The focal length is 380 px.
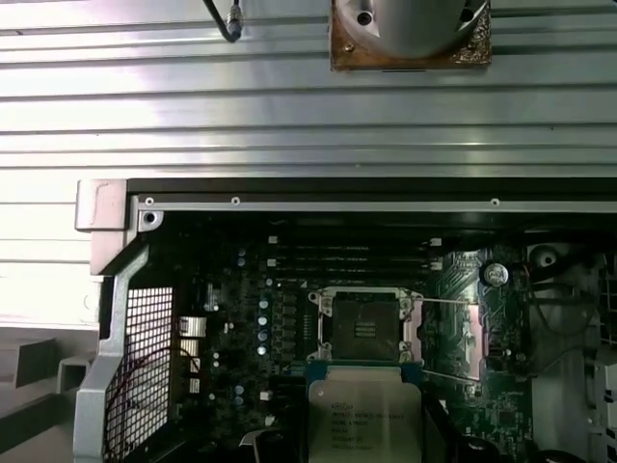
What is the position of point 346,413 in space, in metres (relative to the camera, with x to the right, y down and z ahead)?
(0.013, 0.063, 0.134)

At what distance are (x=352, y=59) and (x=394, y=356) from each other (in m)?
0.288

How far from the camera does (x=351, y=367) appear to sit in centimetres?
14.2

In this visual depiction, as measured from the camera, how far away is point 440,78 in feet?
1.247

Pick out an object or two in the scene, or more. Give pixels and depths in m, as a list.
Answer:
- cpu (365, 418): 0.133 m

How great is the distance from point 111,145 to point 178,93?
9.1 cm

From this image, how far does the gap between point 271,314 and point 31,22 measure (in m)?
0.428

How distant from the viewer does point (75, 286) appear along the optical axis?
15.40 inches

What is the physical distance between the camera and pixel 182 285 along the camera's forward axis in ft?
1.097

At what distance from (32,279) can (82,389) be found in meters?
0.258

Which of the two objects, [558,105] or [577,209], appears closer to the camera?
[577,209]

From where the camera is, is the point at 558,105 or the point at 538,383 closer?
the point at 538,383

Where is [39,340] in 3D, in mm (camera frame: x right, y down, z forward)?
(-265, 102, 371)

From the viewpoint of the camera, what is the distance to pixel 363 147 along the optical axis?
1.247 feet

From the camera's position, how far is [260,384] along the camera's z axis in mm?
340

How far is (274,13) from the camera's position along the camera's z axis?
1.325 ft

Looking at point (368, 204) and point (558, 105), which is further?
point (558, 105)

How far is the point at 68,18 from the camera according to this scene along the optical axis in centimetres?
42.4
